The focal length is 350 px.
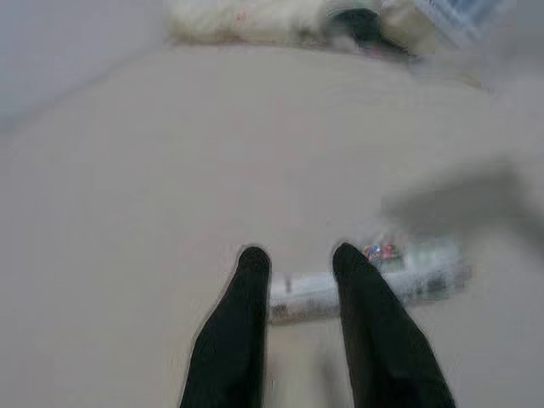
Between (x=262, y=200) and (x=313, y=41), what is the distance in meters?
0.304

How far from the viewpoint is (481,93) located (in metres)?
0.315

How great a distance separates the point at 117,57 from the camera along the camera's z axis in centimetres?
77.8

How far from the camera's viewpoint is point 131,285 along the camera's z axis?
262 millimetres

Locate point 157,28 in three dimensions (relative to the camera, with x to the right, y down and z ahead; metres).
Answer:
(-0.268, -0.401, 0.790)

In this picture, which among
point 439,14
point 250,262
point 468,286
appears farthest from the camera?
point 439,14

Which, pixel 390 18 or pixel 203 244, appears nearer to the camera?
pixel 203 244

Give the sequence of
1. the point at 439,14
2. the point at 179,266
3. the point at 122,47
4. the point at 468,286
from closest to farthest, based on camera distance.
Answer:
the point at 468,286 < the point at 179,266 < the point at 439,14 < the point at 122,47

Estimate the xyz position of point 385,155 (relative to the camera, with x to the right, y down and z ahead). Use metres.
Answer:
(0.094, -0.040, 0.292)

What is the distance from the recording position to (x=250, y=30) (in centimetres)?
57.8

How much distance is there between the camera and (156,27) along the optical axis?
2.587 ft

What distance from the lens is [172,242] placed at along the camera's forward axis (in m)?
0.285

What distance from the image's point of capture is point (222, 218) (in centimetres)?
29.1

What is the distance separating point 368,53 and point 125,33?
59.9cm

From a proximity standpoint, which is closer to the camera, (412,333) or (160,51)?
(412,333)

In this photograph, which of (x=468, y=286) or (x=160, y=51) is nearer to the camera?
(x=468, y=286)

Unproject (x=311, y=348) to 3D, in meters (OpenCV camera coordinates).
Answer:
(0.020, 0.080, 0.189)

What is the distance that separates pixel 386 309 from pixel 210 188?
0.272 meters

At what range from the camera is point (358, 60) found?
17.04 inches

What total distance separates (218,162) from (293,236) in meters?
0.142

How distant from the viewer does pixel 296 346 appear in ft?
0.628

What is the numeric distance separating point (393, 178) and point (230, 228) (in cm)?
13.5
